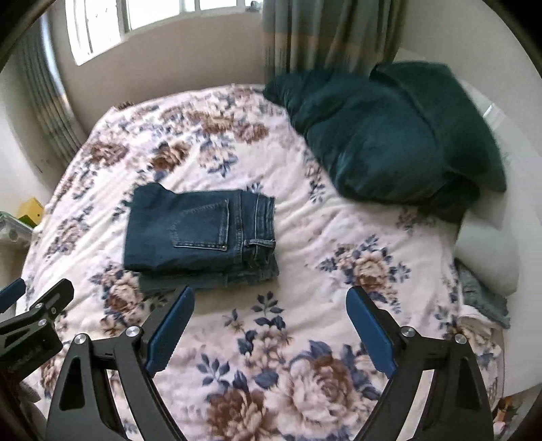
Of the surface at (209, 262) and the surface at (333, 206), which one is farther from the camera?
the surface at (333, 206)

So how far away from us is the surface at (439, 288) in this picture?
15.3 inches

Roughly how far is the surface at (209, 262) from the surface at (439, 288) in the actual scene?
21.5 inches

Is it the surface at (432, 176) or the surface at (319, 91) that's closer to the camera?
the surface at (432, 176)

Would the surface at (313, 271) be farther from the viewpoint than the surface at (283, 393)? Yes or no?
yes

